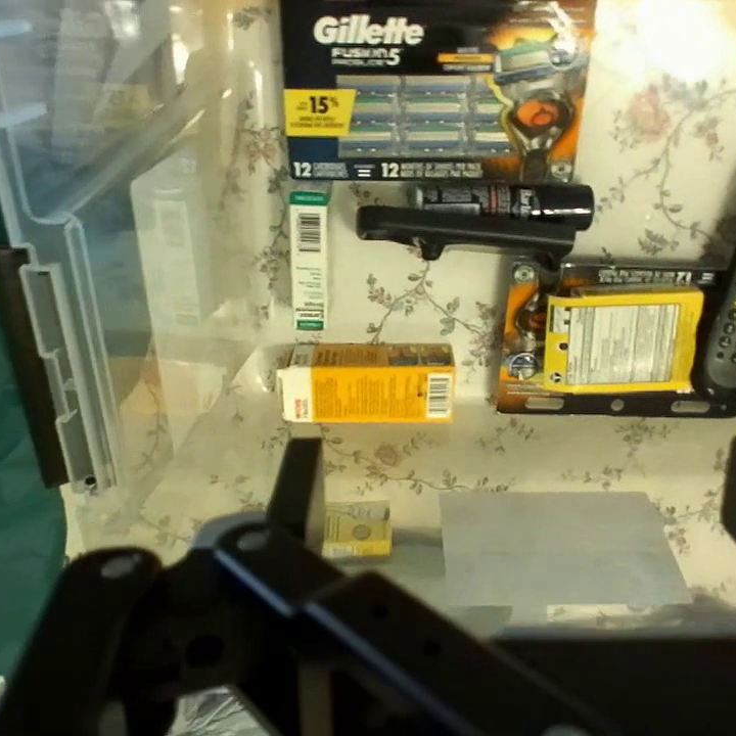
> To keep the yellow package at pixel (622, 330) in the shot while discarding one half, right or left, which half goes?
left
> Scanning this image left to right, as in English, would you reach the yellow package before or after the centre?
after
